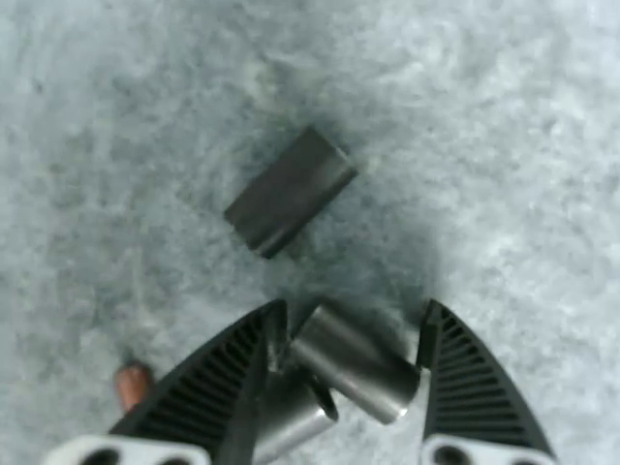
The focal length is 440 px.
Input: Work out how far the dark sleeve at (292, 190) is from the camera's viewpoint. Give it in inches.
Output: 4 in
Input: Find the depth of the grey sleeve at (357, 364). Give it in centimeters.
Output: 11 cm
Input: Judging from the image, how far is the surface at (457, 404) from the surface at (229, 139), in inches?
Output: 3 in
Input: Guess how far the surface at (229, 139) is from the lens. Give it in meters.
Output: 0.12 m
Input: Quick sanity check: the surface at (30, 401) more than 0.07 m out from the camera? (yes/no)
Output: yes
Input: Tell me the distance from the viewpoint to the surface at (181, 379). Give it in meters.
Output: 0.09 m
